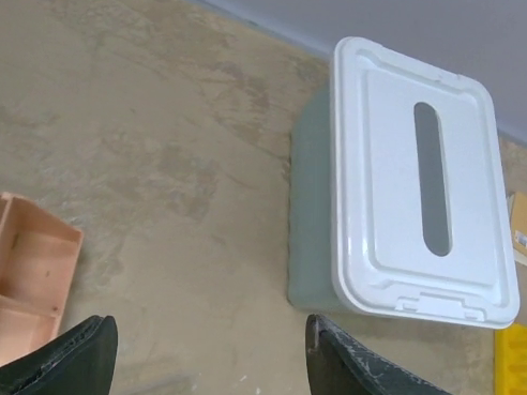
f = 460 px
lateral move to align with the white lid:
18.6cm to the right
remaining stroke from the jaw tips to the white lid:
28.9cm
